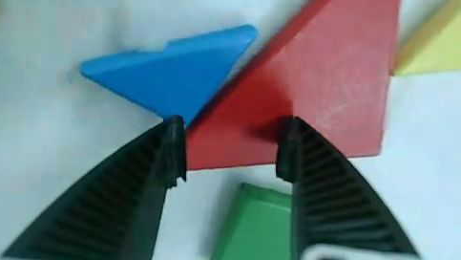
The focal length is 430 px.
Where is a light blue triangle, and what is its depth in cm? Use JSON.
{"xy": [172, 71], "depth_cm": 11.9}
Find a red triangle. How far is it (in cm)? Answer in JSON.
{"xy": [324, 95], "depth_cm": 12.4}
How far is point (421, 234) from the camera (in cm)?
14.8
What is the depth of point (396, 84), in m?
0.131
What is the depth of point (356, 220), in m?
0.091
